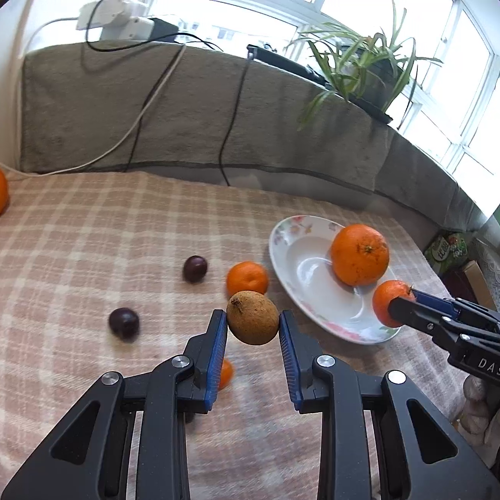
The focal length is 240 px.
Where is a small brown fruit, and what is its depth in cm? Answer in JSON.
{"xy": [252, 315], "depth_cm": 11.1}
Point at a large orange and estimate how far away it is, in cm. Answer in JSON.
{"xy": [359, 250], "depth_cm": 23.6}
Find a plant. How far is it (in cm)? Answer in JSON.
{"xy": [346, 70], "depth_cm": 20.2}
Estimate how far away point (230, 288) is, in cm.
19.7
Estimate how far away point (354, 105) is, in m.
0.312
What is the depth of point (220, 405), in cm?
13.8
